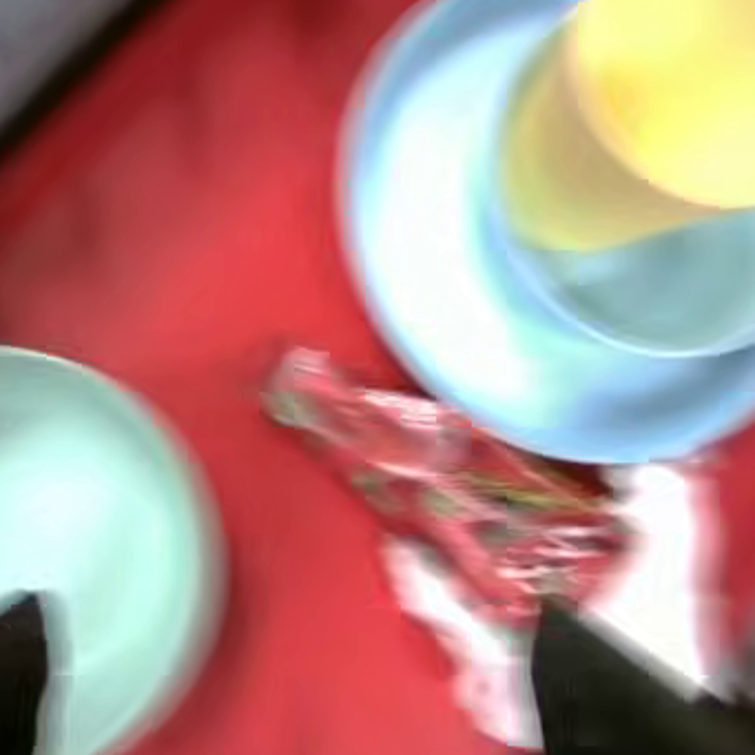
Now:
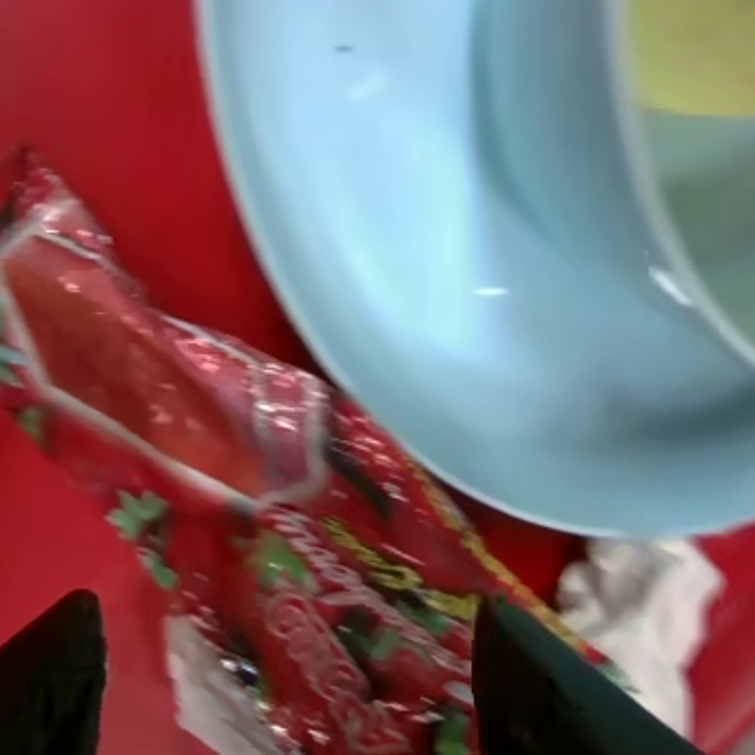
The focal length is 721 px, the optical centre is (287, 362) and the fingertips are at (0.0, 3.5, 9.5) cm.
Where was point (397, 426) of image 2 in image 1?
[482, 424]
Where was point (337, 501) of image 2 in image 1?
[460, 462]
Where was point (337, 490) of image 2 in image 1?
[459, 457]
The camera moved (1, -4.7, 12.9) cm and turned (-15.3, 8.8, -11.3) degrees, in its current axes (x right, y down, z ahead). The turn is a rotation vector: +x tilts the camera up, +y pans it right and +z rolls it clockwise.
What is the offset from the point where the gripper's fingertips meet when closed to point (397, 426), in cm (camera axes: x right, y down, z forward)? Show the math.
Match in image 1: (482, 424)
Lens distortion: small
With the camera's turn undone = (482, 424) rotated by (15.3, -8.8, 11.3) degrees = (371, 257)
Parallax in y = 257 - 426 = -169 px
Pixels from centre = 257 - 362 = -105 px
Depth = (focal length × move down - pixels from centre × move ahead) / parallax = (721 × (-4.7) - (-105) × 12.9) / (-169) = (-3388.7 - (-1354.5)) / (-169) = -2034.2 / (-169) = 12.0 cm
Right of the camera = (x - centre x) × depth / focal length = (397 - 287) × 12.0 / 721 = 1.8 cm
Down from the camera = (y - centre y) × depth / focal length = (426 - 362) × 12.0 / 721 = 1.1 cm
Offset = (right, down, depth) - fingertips = (1.8, 1.1, 12.0) - (0.0, 3.5, 9.5) = (1.8, -2.4, 2.5) cm
Between the fingers? no
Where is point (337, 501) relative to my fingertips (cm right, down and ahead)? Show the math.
Match in image 1: (460, 462)
Lens distortion: small
With the camera's turn undone = (460, 462) rotated by (15.3, -8.8, 11.3) degrees = (342, 289)
Parallax in y = 289 - 501 = -212 px
Pixels from centre = 289 - 362 = -73 px
Depth = (focal length × move down - pixels from centre × move ahead) / parallax = (721 × (-4.7) - (-73) × 12.9) / (-212) = (-3388.7 - (-941.7)) / (-212) = -2447 / (-212) = 11.5 cm
Right of the camera = (x - centre x) × depth / focal length = (337 - 287) × 11.5 / 721 = 0.8 cm
Down from the camera = (y - centre y) × depth / focal length = (501 - 362) × 11.5 / 721 = 2.2 cm
Offset = (right, down, depth) - fingertips = (0.8, 2.2, 11.5) - (0.0, 3.5, 9.5) = (0.8, -1.3, 2.0) cm
Between the fingers? no
